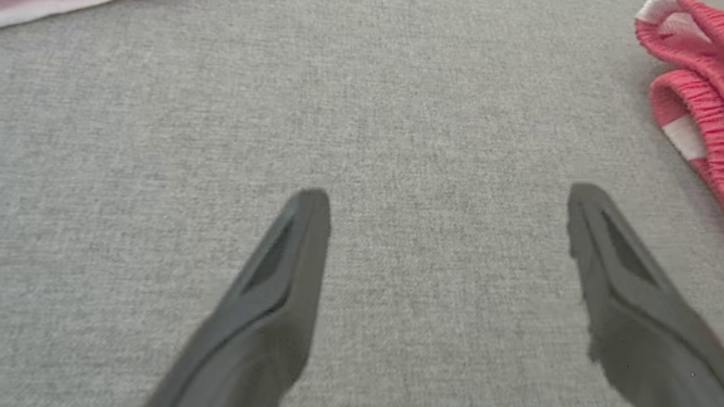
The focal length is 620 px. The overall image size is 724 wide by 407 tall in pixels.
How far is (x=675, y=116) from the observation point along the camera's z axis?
228 mm

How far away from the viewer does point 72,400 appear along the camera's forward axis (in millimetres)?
149

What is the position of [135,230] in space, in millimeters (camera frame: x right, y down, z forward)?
(-60, 7, 176)

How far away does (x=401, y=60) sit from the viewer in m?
0.235

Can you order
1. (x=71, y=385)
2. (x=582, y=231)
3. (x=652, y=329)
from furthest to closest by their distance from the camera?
(x=71, y=385), (x=582, y=231), (x=652, y=329)

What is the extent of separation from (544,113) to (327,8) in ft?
0.326

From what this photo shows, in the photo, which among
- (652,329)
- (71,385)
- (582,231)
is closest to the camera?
(652,329)

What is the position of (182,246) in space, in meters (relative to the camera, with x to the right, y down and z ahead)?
(-0.047, 0.011, 0.174)

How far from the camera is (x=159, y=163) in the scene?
0.190 metres

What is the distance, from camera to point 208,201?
184mm

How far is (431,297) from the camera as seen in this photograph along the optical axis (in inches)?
6.86

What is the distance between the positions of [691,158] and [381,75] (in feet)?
0.405

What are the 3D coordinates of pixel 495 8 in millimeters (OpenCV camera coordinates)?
(62, -91, 274)

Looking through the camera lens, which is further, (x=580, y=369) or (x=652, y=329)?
(x=580, y=369)

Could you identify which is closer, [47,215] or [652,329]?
[652,329]

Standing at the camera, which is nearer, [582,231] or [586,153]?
[582,231]

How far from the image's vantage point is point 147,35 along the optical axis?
225 millimetres

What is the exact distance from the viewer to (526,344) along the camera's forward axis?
0.557 feet

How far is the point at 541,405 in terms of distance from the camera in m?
0.161

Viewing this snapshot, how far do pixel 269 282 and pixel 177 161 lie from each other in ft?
0.377

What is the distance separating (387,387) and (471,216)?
61mm

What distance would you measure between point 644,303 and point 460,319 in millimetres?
97

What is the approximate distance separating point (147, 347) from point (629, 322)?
0.119 metres
